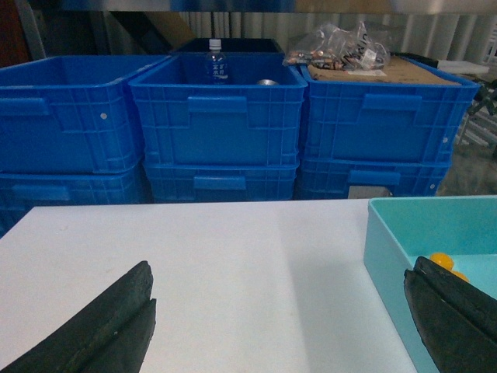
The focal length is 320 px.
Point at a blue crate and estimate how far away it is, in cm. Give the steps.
Location: (238, 123)
Endpoints: (139, 109), (300, 109)
Apparent span = 300 - 139 = 161 px
Physical span ~ 28.6 cm
Distance from the camera = focal length * physical span / apparent span = 320 * 28.6 / 161 = 56.8 cm
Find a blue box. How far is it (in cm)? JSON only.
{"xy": [368, 122], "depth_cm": 60.5}
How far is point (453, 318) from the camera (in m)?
0.081
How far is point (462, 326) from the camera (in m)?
0.079
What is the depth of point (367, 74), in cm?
72.7
